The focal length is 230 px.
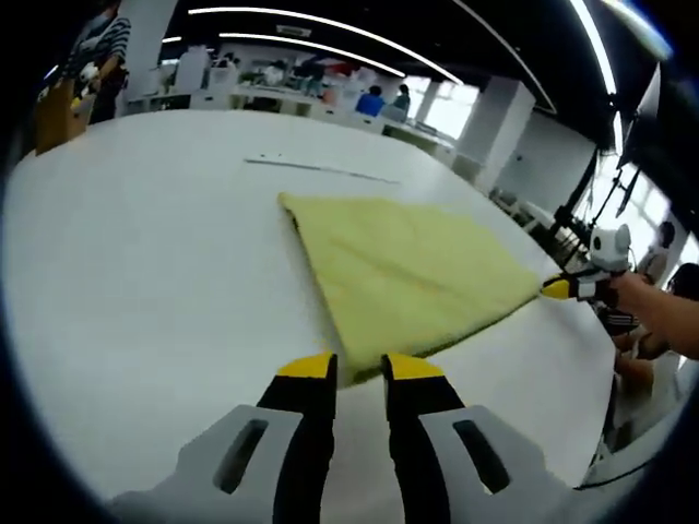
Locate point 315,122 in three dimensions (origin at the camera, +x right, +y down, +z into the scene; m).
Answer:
(-0.161, -0.493, 0.732)

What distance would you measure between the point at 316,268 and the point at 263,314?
5.7cm

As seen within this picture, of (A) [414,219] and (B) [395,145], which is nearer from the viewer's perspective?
(A) [414,219]

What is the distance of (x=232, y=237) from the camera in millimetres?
181

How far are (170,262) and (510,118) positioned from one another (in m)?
4.340

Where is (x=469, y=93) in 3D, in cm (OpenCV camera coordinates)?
(238.0, -358.0, 367.6)

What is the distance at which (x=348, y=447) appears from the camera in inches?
3.67

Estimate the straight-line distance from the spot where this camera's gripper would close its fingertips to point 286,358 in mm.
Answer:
41

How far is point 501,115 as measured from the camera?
8.953 ft

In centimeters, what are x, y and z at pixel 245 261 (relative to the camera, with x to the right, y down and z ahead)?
(-9.0, 0.2, 16.7)

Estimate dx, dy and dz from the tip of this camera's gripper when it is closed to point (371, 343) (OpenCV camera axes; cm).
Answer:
(1.1, 0.5, 2.1)

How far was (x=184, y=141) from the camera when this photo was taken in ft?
1.045

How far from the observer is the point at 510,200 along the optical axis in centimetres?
271.5

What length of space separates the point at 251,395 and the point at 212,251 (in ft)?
0.389

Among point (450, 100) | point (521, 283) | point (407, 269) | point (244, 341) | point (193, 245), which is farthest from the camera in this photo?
point (450, 100)

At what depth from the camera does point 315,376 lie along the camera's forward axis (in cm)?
8.7

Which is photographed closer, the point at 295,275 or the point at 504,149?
the point at 295,275

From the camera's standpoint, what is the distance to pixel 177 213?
0.581ft

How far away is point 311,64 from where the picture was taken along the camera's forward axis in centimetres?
418.0

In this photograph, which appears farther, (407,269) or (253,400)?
(407,269)

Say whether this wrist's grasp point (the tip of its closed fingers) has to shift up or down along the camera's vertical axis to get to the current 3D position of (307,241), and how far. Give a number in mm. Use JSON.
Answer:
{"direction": "up", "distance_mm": 65}

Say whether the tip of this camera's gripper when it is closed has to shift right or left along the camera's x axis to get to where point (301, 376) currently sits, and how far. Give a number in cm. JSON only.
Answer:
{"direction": "left", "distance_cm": 2.1}

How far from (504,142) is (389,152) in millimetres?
3688

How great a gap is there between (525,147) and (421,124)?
85.64 inches

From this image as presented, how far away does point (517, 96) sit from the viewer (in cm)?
242.5

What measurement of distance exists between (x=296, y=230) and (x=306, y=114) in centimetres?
223.8

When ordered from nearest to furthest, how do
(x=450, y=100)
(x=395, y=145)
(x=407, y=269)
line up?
1. (x=407, y=269)
2. (x=395, y=145)
3. (x=450, y=100)
